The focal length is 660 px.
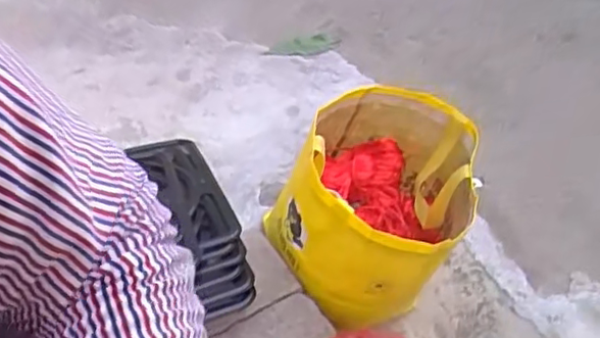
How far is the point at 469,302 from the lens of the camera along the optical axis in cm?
101.5

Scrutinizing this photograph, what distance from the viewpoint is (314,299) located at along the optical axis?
875mm

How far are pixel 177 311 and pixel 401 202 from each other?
0.688 m

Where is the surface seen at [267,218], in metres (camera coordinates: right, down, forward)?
(-0.050, 0.076, 1.016)

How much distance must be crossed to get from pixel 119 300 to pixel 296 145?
901 millimetres

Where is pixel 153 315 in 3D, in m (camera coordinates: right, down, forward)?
(-0.061, 0.061, 0.273)

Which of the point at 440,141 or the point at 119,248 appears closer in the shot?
the point at 119,248

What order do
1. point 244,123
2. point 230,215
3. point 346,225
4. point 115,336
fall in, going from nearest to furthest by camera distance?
1. point 115,336
2. point 346,225
3. point 230,215
4. point 244,123

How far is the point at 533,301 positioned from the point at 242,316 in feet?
1.571

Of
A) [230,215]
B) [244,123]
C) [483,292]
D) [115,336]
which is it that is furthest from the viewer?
[244,123]

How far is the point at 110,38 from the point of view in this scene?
1448 mm

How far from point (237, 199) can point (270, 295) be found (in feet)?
0.800

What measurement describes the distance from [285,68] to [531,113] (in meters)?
0.489

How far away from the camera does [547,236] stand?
1058mm

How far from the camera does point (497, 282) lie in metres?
1.048

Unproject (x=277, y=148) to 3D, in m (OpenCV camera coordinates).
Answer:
(-0.041, -0.036, 1.171)

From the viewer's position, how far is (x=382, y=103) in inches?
36.67

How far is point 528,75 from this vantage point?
1.238 metres

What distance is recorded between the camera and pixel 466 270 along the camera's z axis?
3.453 ft

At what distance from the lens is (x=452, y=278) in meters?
1.038

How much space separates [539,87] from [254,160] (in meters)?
0.559

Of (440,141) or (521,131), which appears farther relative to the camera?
(521,131)
